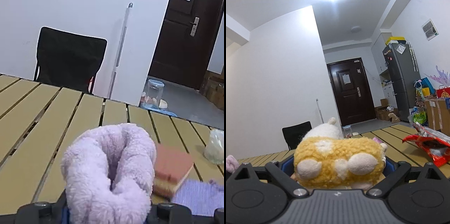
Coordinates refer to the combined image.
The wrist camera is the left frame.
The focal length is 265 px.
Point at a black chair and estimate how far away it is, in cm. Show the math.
Location: (69, 57)
Edges: (36, 53), (100, 67)
Span in pixels = sqrt((100 - 36)^2 + (67 - 53)^2) = 66 px
Actual span ≈ 35.0 cm
Distance from the camera = focal length * actual span / span in pixels = 265 * 35.0 / 66 = 140.5 cm
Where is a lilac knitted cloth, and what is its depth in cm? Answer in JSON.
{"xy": [220, 195], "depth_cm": 34.1}
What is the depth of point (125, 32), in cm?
173.7
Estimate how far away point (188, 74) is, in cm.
405.5
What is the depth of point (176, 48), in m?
3.92
